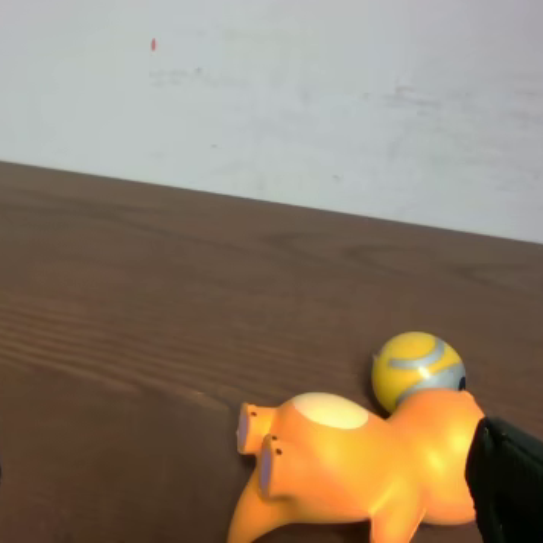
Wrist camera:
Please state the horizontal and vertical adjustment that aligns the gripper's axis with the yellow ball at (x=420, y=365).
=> Aligning the claw with the yellow ball at (x=420, y=365) in the gripper frame takes 11.9 cm right and 11.2 cm down.
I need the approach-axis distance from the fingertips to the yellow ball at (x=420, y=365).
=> Still 17.3 cm.
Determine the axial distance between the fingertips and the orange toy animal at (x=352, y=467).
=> The orange toy animal at (x=352, y=467) is 8.8 cm ahead.
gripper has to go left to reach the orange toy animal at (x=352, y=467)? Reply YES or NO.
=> NO
